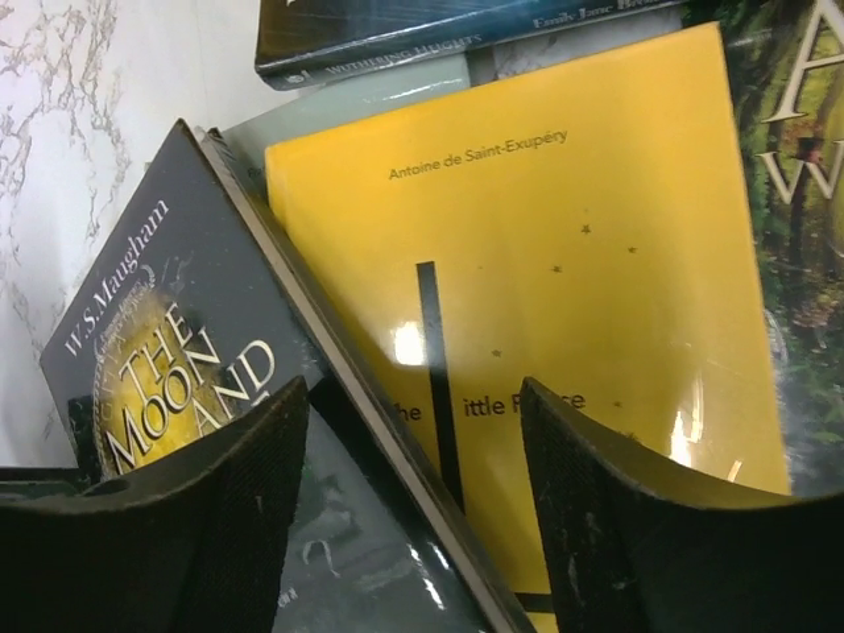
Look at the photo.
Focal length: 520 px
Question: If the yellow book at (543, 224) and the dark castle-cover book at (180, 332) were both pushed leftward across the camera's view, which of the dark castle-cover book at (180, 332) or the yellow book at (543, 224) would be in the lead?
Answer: the dark castle-cover book

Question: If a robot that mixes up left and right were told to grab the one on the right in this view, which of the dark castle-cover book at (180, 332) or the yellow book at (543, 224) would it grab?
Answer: the dark castle-cover book

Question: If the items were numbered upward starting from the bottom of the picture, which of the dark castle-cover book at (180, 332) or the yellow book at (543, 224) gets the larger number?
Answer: the yellow book

